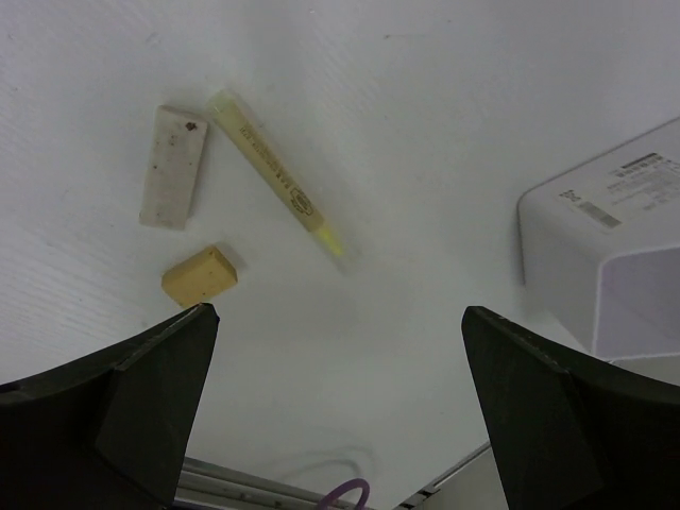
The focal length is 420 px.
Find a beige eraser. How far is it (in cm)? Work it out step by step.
Position in the image: (204, 275)
Opposite edges: (169, 296), (228, 261)
Span in pixels = sqrt((228 - 169)^2 + (296 - 261)^2) = 69 px
Physical span ≈ 3.5 cm
Distance = focal length * physical span / span in pixels = 420 * 3.5 / 69 = 21.3 cm
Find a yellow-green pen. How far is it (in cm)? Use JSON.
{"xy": [225, 112], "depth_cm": 18.4}
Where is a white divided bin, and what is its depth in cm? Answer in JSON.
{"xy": [600, 225], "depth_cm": 22.4}
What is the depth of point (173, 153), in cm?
17.9
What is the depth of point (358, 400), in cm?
33.5
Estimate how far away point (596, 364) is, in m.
0.087
